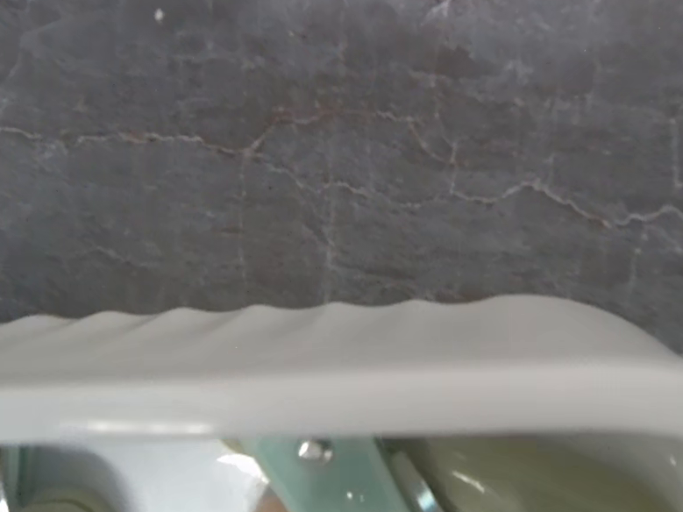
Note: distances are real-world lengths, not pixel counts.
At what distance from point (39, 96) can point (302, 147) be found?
2.28 inches

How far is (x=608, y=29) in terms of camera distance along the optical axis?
10.5 cm

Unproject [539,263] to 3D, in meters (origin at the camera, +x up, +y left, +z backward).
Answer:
(-0.001, -0.041, -0.117)

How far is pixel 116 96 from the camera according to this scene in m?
0.128

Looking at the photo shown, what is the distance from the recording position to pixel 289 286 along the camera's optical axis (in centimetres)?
12.8

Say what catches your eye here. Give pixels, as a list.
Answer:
- teal-handled fruit knife (356, 507)

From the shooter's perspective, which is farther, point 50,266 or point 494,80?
point 50,266

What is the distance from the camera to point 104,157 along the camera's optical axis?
0.131 metres

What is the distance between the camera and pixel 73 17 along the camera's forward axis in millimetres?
126

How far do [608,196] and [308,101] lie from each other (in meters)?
0.063

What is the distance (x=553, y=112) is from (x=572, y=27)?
0.051 feet

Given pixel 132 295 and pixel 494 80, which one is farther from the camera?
pixel 132 295

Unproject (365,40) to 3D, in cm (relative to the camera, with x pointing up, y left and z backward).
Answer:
(4.1, -0.5, -11.5)

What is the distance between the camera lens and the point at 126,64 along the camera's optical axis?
12.6 centimetres

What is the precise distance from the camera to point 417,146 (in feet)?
0.384

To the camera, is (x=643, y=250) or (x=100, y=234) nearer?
(x=643, y=250)

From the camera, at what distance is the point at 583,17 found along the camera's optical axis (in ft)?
0.347

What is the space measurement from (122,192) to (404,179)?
0.061 m
